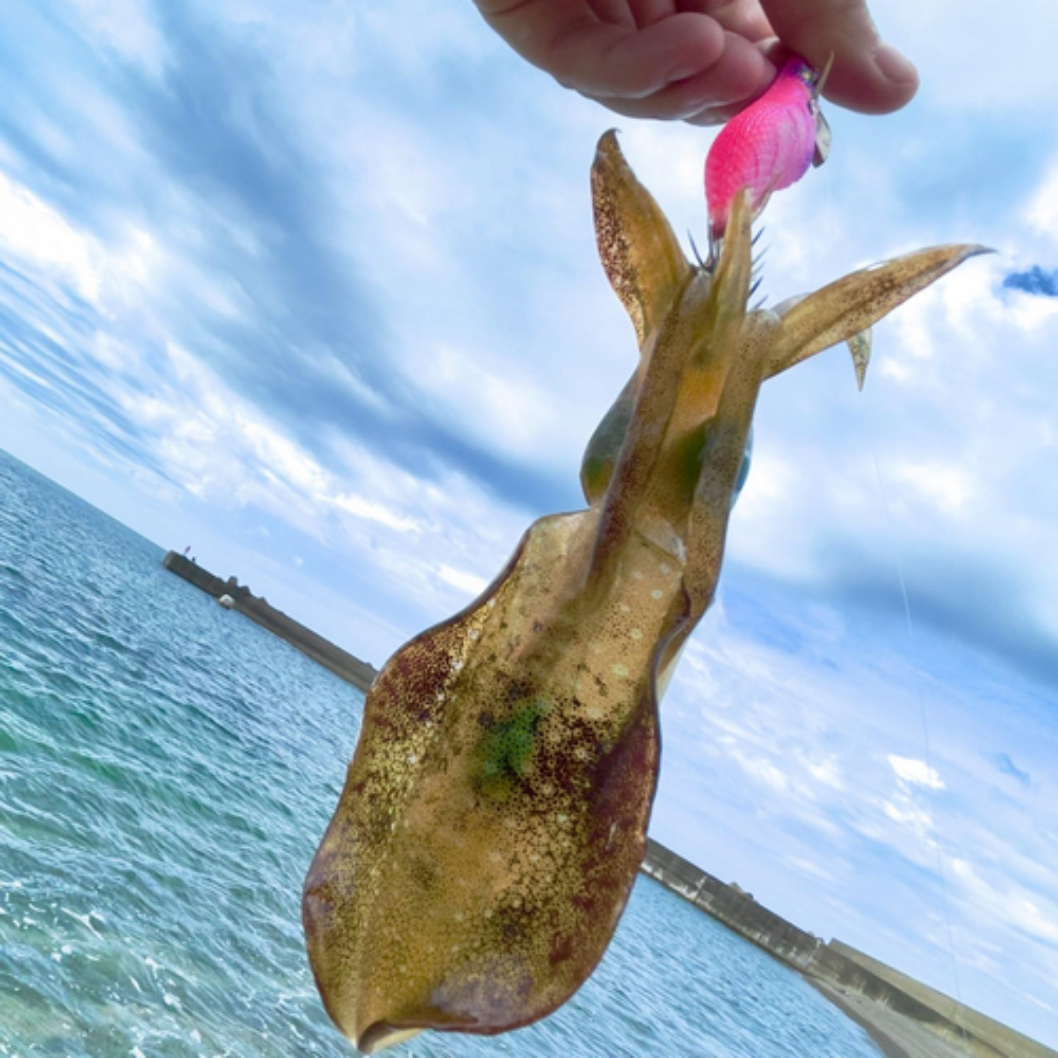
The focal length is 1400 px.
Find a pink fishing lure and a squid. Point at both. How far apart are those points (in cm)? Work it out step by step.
Pink fishing lure: at (764, 144), depth ~ 50.1 cm
Squid: at (563, 661), depth ~ 39.9 cm
Difference across the image ~ 19.0 cm
Depth difference = 50.1 - 39.9 = 10.2 cm
Straight-line distance = sqrt(difference across the image**2 + depth difference**2) = sqrt(19.0**2 + 10.2**2) = 21.6 cm
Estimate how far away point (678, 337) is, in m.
0.437
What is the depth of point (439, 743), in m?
0.406
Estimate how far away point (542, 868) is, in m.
0.391
